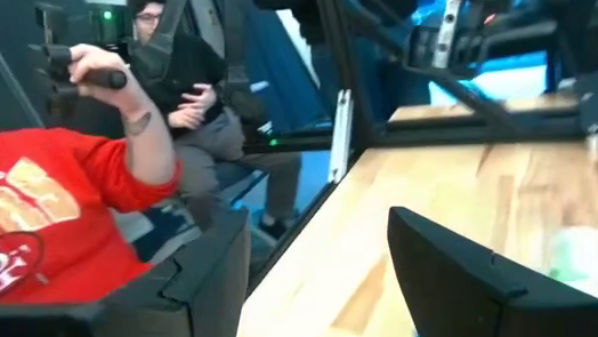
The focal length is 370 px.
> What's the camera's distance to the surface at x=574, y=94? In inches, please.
22.0 in
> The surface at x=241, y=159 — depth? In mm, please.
1637 mm
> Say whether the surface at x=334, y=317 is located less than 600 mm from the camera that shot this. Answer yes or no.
yes
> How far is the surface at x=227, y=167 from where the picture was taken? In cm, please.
162.8 cm
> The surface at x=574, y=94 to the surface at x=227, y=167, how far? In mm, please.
1300 mm
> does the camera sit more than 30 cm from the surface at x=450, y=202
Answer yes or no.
yes
